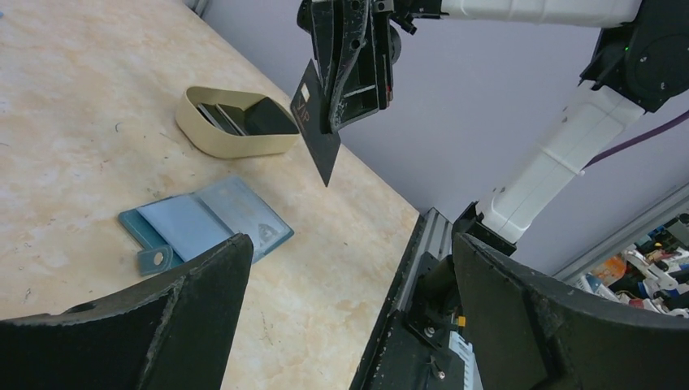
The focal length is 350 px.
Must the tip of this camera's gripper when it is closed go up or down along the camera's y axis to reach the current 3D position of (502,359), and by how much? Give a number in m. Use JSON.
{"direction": "down", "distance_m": 0.027}

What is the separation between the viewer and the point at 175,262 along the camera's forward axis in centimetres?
29.6

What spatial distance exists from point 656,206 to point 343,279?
2.083ft

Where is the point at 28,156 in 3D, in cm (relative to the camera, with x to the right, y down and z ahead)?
(-27.1, -3.3, 29.3)

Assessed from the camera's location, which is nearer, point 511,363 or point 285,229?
point 511,363

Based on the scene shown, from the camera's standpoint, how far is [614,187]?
2.219 feet

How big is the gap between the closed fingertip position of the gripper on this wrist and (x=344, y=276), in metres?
0.303

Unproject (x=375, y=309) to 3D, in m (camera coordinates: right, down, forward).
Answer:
(0.032, 0.141, 0.433)

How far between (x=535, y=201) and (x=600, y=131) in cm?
9.8

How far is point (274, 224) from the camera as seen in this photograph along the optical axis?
398 mm

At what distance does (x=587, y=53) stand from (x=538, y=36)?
0.090m

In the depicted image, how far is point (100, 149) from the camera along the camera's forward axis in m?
0.345

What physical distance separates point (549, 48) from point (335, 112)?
559mm

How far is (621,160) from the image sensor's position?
659 mm

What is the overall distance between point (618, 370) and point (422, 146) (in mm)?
737

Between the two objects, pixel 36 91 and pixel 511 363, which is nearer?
pixel 511 363

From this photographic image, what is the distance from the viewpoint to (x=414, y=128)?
765 millimetres

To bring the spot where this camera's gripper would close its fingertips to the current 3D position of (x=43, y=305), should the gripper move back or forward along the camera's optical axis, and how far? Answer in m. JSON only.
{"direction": "forward", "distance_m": 0.078}

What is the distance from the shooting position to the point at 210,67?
2.050ft

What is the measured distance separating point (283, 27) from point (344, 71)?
1.903 ft

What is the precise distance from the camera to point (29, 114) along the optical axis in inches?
12.73

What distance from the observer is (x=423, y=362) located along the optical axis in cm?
40.9

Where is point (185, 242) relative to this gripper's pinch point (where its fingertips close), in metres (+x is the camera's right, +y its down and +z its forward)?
(-0.147, 0.023, 0.164)

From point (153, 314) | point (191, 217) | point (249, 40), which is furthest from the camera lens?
point (249, 40)

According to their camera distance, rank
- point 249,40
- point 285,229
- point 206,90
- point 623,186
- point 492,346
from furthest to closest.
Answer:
point 249,40 > point 623,186 > point 206,90 > point 285,229 > point 492,346

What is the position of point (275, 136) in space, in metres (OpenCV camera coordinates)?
(-0.106, -0.082, 0.494)

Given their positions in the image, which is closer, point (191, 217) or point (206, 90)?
point (191, 217)
